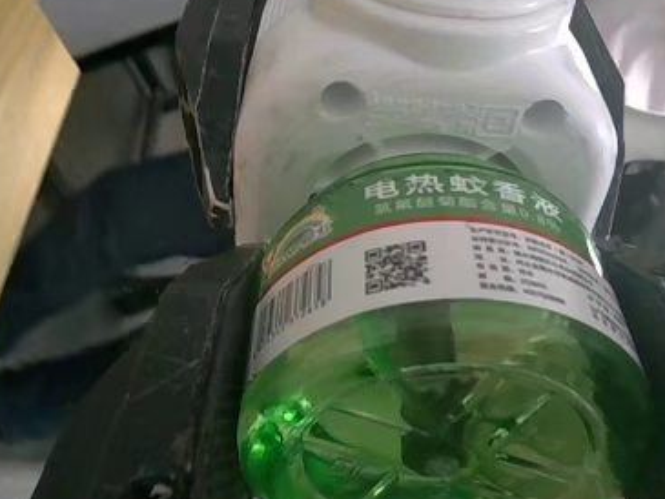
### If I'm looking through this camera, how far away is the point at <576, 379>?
The depth is 6.7 centimeters.

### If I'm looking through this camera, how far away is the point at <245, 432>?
The depth is 7.1 centimeters.

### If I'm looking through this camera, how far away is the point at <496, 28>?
The depth is 8.3 centimeters.

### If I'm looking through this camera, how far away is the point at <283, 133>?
The depth is 9.1 centimeters.

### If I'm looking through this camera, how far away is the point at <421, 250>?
The depth is 6.9 centimeters.

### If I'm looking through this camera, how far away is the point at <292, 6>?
The depth is 9.8 centimeters.

